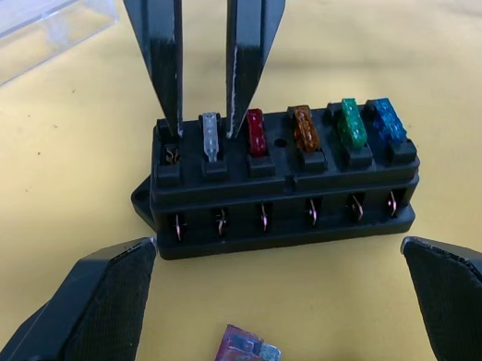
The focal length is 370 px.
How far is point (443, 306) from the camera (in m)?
0.083
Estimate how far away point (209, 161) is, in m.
0.122
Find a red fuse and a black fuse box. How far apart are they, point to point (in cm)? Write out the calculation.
Red fuse: pixel (259, 150), depth ≈ 12.4 cm
Black fuse box: pixel (292, 196), depth ≈ 12.5 cm
Gap across the image ≈ 1.9 cm
Depth gap = 12.5 − 12.4 = 0.1 cm
Straight-line distance = √(gap across the image² + depth gap²) = √(1.9² + 0.1²) = 1.9 cm
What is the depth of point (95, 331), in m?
0.066
